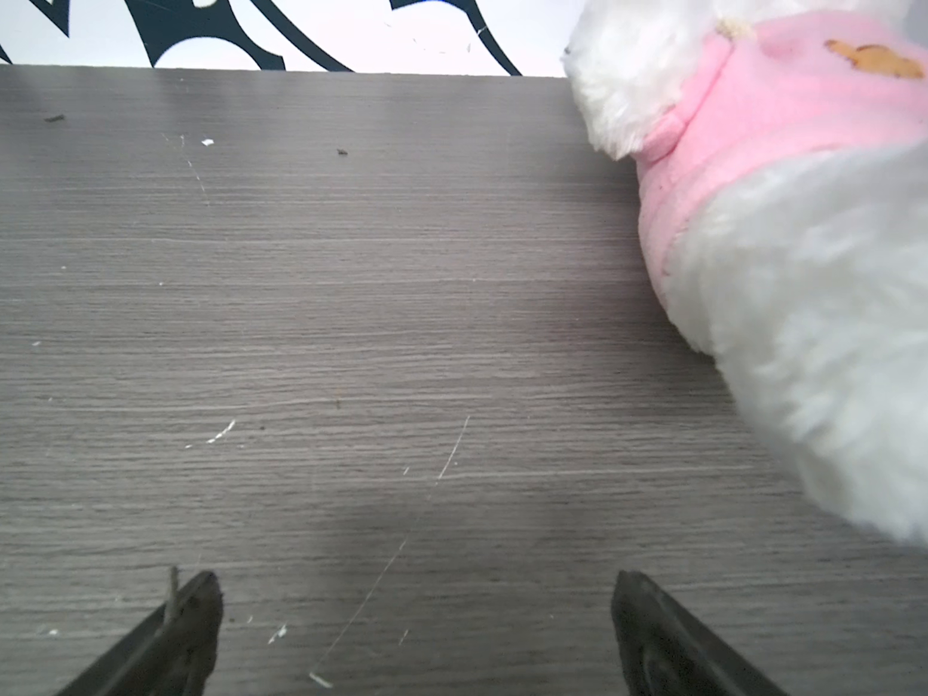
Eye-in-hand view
The side-to-side move that centers the gripper on the pink shirt @ x=790, y=102 is 11.1 centimeters right.
Along the tool axis, the pink shirt @ x=790, y=102 sits beyond the tool tip by 8.5 centimeters.
The gripper, to aim squarely at the pink shirt @ x=790, y=102, must move in the image up.
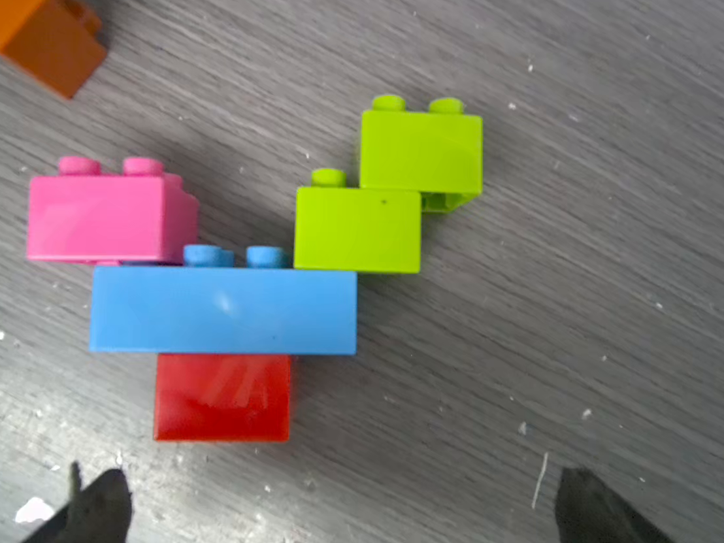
The side-to-side move that centers the gripper on the red brick @ x=223, y=396 is 3.4 centimeters left.
Along the tool axis, the red brick @ x=223, y=396 sits beyond the tool tip by 1.5 centimeters.
